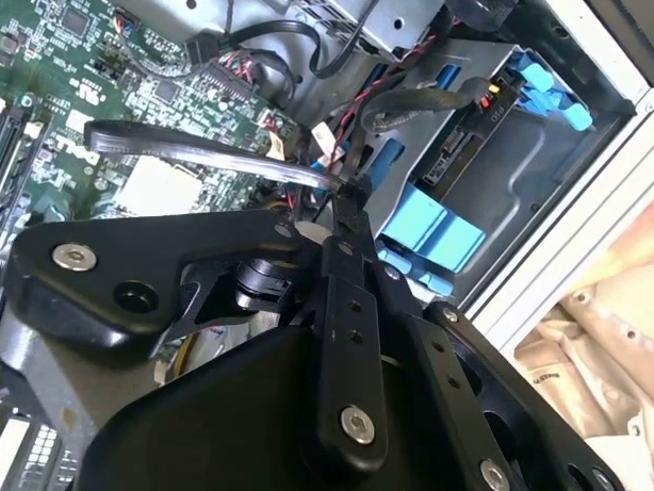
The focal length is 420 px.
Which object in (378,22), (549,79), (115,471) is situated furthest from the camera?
(378,22)

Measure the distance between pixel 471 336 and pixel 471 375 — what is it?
10 mm

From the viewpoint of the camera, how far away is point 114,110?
26.6cm

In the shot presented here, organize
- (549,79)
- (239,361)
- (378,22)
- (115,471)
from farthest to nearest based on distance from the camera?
(378,22) > (549,79) > (239,361) > (115,471)

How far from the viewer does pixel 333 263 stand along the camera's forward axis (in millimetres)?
110

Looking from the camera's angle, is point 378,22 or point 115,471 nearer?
point 115,471

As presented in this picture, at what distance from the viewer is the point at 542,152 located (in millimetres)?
231

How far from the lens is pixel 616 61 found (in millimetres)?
173

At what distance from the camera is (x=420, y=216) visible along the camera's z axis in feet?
0.656

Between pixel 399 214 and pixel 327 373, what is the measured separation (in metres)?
0.137

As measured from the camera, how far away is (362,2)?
0.201 m

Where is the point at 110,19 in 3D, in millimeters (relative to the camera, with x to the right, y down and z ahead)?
(-127, -132, 243)

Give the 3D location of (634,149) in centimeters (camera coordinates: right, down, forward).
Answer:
(30.8, -9.6, 41.6)

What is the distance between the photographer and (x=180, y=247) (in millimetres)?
86

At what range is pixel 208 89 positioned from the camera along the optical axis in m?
0.274

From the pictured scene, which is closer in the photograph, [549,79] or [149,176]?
[549,79]

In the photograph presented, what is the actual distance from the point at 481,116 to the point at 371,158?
2.81 inches

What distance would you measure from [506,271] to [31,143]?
0.283 metres

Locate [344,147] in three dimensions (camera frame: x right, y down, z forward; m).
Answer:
(0.010, -0.057, 0.244)

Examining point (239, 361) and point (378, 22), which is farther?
point (378, 22)

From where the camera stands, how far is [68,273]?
6.8 centimetres

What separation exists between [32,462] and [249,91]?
29.3cm

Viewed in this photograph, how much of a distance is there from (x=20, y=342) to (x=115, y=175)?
24.3cm
